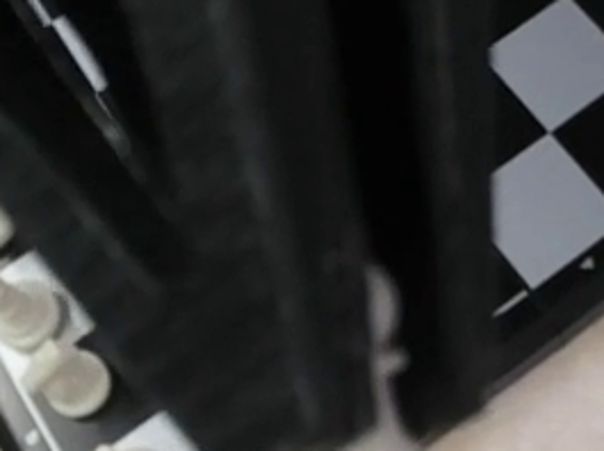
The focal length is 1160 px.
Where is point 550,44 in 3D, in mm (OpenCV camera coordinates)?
(71, -51, 323)

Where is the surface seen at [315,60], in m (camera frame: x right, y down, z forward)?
(0.001, -0.011, 0.079)

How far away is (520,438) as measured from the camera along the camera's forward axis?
0.994 feet

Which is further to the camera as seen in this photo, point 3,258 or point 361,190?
point 3,258

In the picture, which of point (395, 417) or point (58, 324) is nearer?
point (395, 417)

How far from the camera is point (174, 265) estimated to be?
8.9 centimetres

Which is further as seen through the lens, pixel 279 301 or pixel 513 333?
pixel 513 333

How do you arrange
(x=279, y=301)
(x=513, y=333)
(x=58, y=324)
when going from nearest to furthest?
(x=279, y=301), (x=513, y=333), (x=58, y=324)

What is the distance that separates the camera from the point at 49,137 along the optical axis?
3.73 inches

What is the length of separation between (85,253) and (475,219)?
0.031m

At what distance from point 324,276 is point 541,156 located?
0.796 feet

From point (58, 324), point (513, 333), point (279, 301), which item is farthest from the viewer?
point (58, 324)

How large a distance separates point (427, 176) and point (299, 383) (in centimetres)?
2.1

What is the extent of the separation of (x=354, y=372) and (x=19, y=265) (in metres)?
0.266

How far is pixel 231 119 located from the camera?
2.99 inches

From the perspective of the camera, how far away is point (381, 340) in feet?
0.295

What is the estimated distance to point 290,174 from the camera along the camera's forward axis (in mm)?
77

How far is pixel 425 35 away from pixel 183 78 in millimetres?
21

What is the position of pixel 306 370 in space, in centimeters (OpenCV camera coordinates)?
(0.0, 1.0, 7.9)

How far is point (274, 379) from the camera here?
0.264 feet

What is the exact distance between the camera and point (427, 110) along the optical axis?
0.090 m

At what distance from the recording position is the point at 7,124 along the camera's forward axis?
94 millimetres
